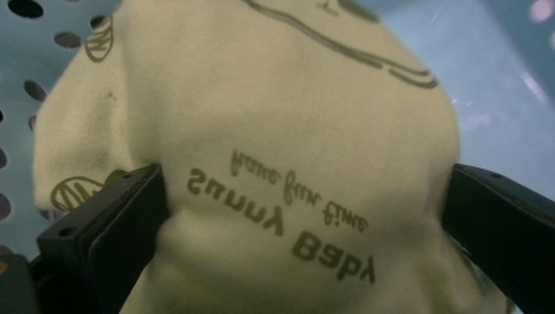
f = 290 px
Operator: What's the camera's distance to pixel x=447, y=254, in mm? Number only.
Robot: 87
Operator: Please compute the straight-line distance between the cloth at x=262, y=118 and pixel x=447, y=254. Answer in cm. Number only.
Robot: 7.0
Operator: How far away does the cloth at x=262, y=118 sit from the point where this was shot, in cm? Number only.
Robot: 8.1
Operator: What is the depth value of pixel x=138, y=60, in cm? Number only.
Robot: 8.5
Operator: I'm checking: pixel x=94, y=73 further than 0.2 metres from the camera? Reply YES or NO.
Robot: NO.
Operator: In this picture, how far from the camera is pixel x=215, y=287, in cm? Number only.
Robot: 7.7
